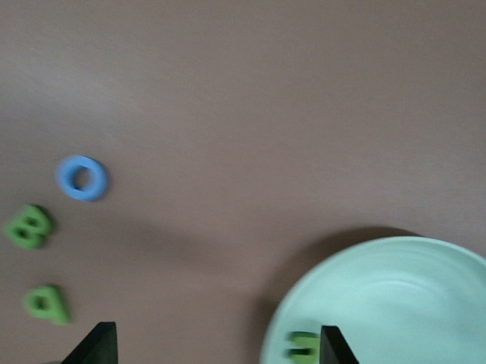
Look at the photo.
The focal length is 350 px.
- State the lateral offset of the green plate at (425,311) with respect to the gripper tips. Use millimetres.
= right: 153
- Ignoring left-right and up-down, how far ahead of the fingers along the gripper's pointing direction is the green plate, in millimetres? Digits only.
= 99
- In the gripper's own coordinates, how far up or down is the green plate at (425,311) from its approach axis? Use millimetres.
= down: 25
